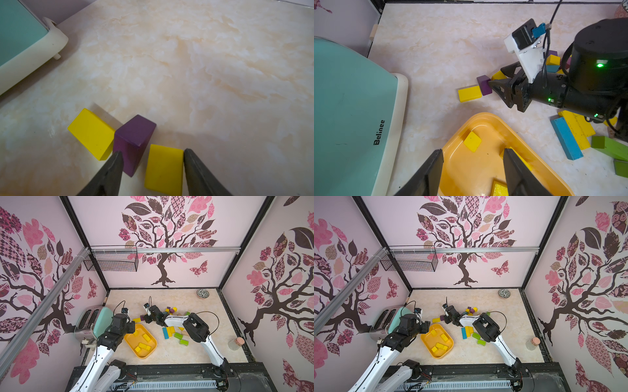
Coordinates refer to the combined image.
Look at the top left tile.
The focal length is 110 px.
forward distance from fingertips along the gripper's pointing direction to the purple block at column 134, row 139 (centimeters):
1.4
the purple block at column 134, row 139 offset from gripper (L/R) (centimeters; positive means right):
-1.9
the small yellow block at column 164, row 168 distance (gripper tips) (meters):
0.012
